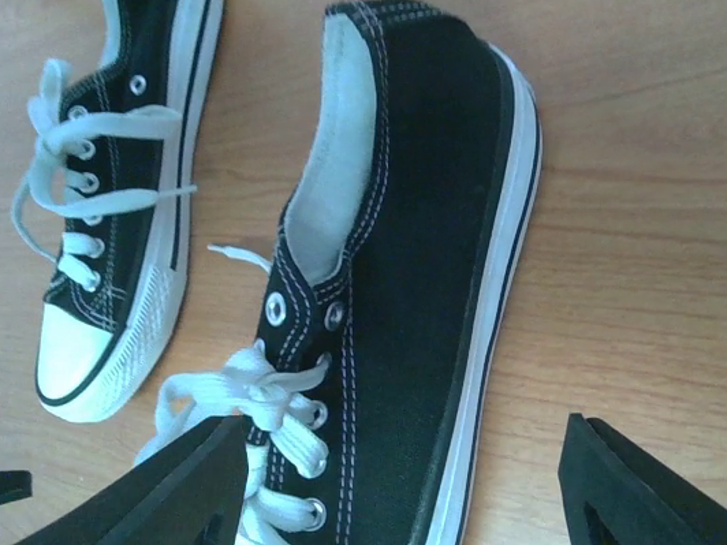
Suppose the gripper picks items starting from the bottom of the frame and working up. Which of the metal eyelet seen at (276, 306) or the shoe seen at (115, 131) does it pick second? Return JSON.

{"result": "the shoe"}

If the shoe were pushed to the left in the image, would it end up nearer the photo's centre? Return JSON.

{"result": "no"}

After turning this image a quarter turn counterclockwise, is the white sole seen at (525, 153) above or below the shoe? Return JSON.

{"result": "above"}

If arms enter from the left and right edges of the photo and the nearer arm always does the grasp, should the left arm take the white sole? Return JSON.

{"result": "no"}

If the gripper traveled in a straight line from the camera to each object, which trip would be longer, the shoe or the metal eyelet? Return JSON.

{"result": "the shoe"}

